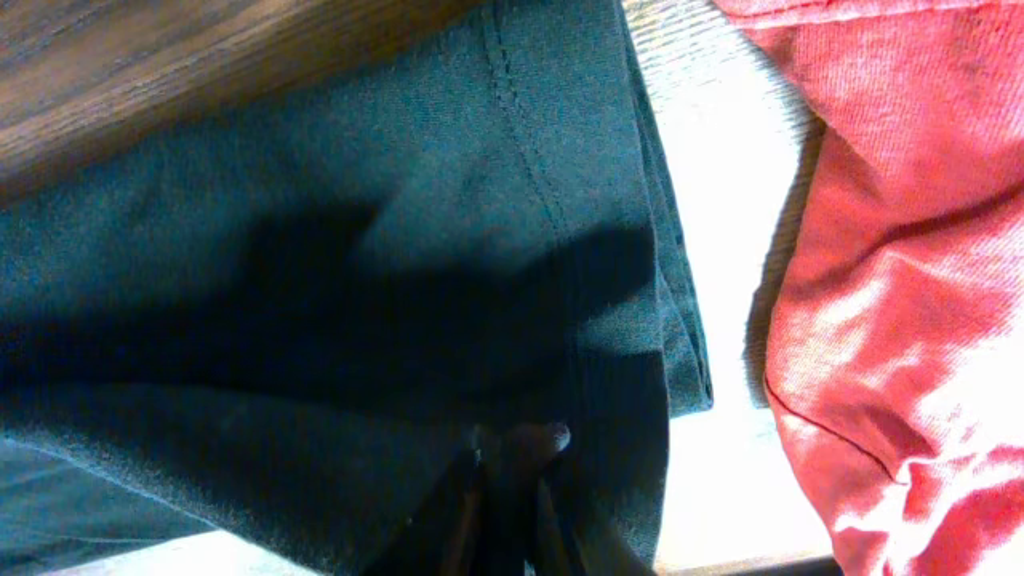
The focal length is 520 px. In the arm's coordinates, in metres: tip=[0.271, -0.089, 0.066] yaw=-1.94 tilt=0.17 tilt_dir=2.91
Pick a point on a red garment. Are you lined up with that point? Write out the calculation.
Red garment: pixel (893, 378)
Spot straight below the gripper: (503, 271)
Offset right in the picture: about 0.110 m
Offset up in the picture: about -0.021 m
Picture right, in the arm's axes = (cos(yaw), sin(yaw)) = (cos(-1.94), sin(-1.94)) = (-0.361, -0.933)
Picture up, in the arm's axes = (-sin(yaw), cos(yaw)) = (0.933, -0.361)
Move = offset right * picture right + offset up * picture up = 0.110 * (-0.361, -0.933) + (-0.021) * (0.933, -0.361) = (-0.059, -0.095) m
New position = tip + move = (0.271, -0.089) + (-0.059, -0.095) = (0.212, -0.184) m
Distance to move = sqrt((-0.059)^2 + (-0.095)^2) = 0.112 m
Lined up (within 0.02 m)? 0.112 >= 0.02, so no
